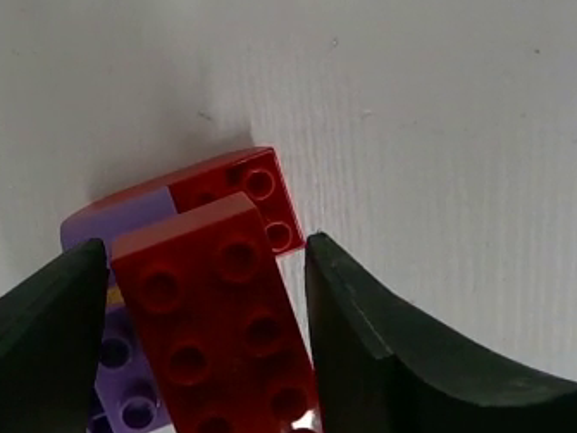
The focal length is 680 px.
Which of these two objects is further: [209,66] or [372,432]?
[209,66]

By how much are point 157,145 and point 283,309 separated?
85 mm

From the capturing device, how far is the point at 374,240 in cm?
22.5

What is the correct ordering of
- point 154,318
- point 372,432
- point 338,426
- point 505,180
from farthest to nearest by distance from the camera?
point 505,180 > point 154,318 > point 338,426 > point 372,432

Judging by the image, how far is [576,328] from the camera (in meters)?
0.250

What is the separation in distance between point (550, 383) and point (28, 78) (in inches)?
6.48

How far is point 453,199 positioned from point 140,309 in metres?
0.128

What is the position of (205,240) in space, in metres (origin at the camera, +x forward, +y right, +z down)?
(0.134, -0.016, 0.005)

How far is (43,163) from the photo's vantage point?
0.196 meters

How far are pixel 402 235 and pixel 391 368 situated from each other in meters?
0.149

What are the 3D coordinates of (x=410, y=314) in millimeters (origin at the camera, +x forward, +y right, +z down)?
(101, 17, 14)

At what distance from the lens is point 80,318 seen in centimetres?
12.1

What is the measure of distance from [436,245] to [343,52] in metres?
0.071

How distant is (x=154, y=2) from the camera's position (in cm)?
19.3

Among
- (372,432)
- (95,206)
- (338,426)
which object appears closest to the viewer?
(372,432)

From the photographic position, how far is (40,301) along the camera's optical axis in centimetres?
10.4

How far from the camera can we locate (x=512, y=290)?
9.48 inches

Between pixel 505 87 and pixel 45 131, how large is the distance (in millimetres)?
145

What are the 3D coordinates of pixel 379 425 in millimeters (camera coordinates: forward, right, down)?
(77, 10, 23)

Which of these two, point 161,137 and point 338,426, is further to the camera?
point 161,137

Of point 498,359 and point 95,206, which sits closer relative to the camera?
point 498,359

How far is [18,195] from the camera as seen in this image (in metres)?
0.197

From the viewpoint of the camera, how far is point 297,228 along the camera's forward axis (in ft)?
0.647
